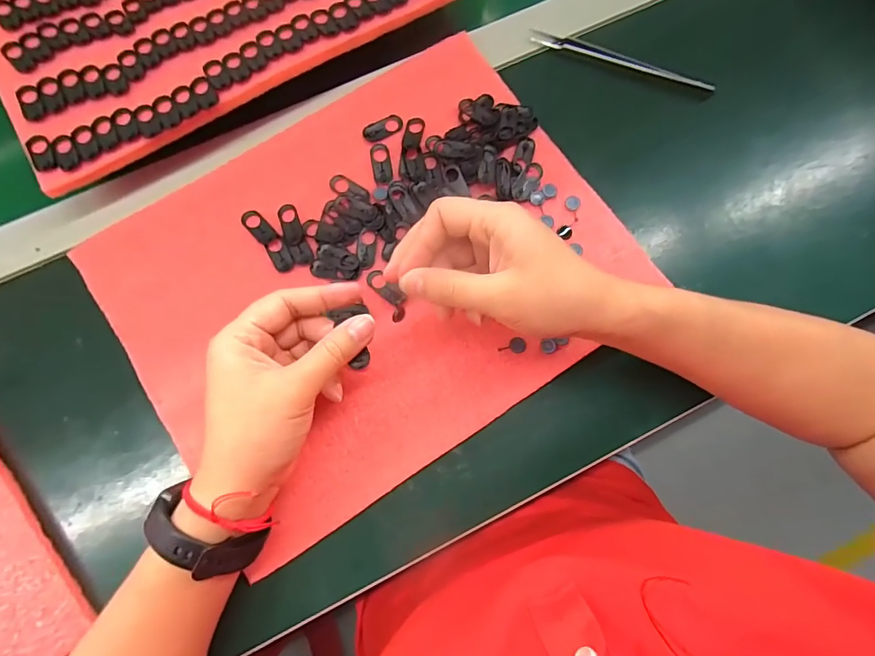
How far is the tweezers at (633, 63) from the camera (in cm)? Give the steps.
Edges: (530, 35), (715, 86)
Real span across the view ≈ 15.6 cm
Apparent span = sqrt((715 - 530)^2 + (86 - 35)^2) = 192 px
Focal length ≈ 440 px
Depth = focal length * real span / apparent span = 440 * 15.6 / 192 = 35.8 cm
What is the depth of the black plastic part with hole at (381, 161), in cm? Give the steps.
Edges: (378, 143), (385, 184)
Real span across the view ≈ 3.1 cm
Apparent span = sqrt((385 - 378)^2 + (184 - 143)^2) = 42 px
Depth = focal length * real span / apparent span = 440 * 3.1 / 42 = 32.5 cm
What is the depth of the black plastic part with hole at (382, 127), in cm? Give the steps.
Edges: (363, 137), (403, 121)
Real span across the view ≈ 3.3 cm
Apparent span = sqrt((403 - 363)^2 + (137 - 121)^2) = 43 px
Depth = focal length * real span / apparent span = 440 * 3.3 / 43 = 33.8 cm
